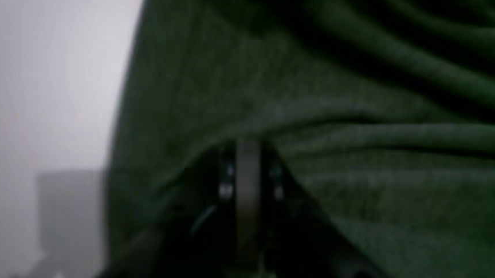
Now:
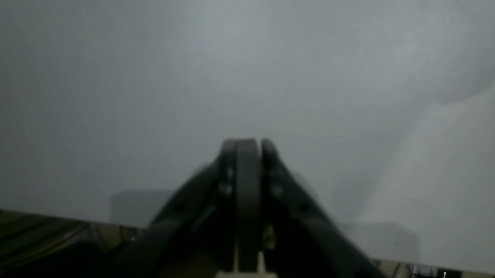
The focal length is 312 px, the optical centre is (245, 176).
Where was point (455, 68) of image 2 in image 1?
out of view
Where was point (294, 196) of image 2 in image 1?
on the gripper
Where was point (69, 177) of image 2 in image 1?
out of view
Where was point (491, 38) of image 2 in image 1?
out of view
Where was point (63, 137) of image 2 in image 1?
out of view
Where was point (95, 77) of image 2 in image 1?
out of view
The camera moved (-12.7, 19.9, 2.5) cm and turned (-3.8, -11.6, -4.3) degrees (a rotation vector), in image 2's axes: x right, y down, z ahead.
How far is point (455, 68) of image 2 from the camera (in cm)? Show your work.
In image 1: out of view, so can't triangulate
Depth ≈ 14.1 cm
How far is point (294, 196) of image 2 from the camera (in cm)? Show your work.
In image 1: it moves with the camera, so can't triangulate
Depth ≈ 8.7 cm
